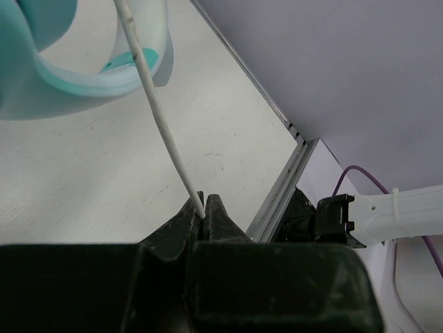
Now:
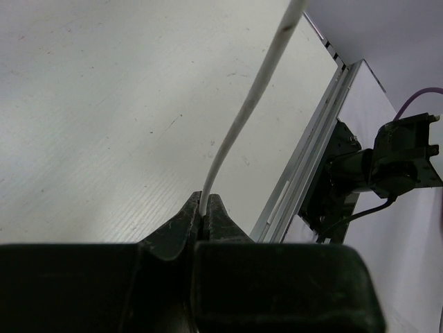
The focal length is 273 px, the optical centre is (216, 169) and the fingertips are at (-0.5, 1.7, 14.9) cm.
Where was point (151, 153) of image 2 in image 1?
[142, 215]
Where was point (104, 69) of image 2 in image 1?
[113, 153]
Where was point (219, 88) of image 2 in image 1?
[197, 165]
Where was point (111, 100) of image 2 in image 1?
[116, 176]
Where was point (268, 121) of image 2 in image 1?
[236, 190]
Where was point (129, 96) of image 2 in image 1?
[130, 173]
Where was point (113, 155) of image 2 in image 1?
[115, 217]
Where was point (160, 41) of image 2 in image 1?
[156, 131]
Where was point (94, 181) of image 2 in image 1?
[99, 236]
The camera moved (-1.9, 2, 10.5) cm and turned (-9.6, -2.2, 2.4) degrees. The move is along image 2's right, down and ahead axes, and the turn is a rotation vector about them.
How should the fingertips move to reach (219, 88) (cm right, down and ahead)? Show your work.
Match in image 1: (197, 165)
Lens distortion: small
Without the rotation = (197, 165) rotated by (9.6, 2.2, -2.4) degrees = (206, 119)
Disparity in y = 119 − 88 = 31 px
Pixels from centre = 119 − 169 = -50 px
Depth = (focal length × move down − pixels from centre × move ahead) / disparity = (273 × 2 − (-50) × 10.5) / 31 = (546 − (-525)) / 31 = 1071 / 31 = 34.5 cm
Right of the camera = (x − centre x) × depth / focal length = (219 − 216) × 34.5 / 273 = 0.4 cm
Down from the camera = (y − centre y) × depth / focal length = (88 − 169) × 34.5 / 273 = -10.2 cm
From the fingertips = (right, down, depth) − fingertips = (0.4, -10.2, 34.5) − (-0.5, 1.7, 14.9) = (0.9, -11.9, 19.6) cm
Between the fingers? no
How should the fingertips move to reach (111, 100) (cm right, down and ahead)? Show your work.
Match in image 1: (116, 176)
Lens distortion: small
Without the rotation = (116, 176) rotated by (9.6, 2.2, -2.4) degrees = (126, 134)
Disparity in y = 134 − 100 = 34 px
Pixels from centre = 134 − 169 = -35 px
Depth = (focal length × move down − pixels from centre × move ahead) / disparity = (273 × 2 − (-35) × 10.5) / 34 = (546 − (-367.5)) / 34 = 913.5 / 34 = 26.9 cm
Right of the camera ≈ -10.5 cm
Down from the camera ≈ -6.8 cm
From the fingertips = (right, down, depth) − fingertips = (-10.5, -6.8, 26.9) − (-0.5, 1.7, 14.9) = (-10.0, -8.5, 12.0) cm
Between the fingers? no
